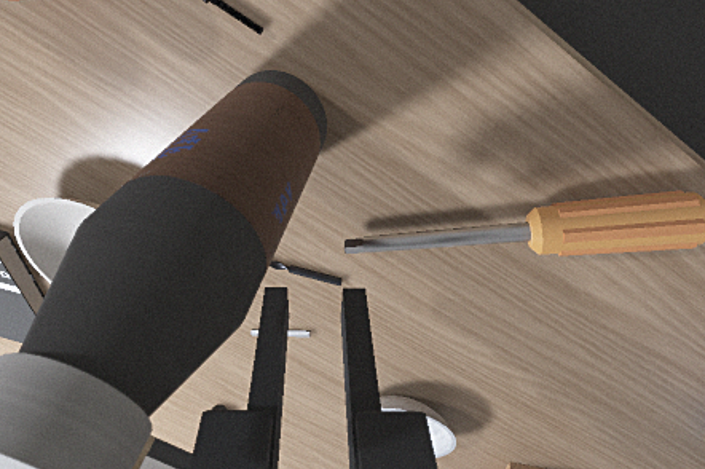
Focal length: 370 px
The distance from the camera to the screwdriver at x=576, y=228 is 5.7 inches.
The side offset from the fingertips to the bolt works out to 1.2 inches left.
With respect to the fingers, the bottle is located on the left.
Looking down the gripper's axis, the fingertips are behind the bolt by 2.3 inches.
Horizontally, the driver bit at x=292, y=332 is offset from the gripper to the left.
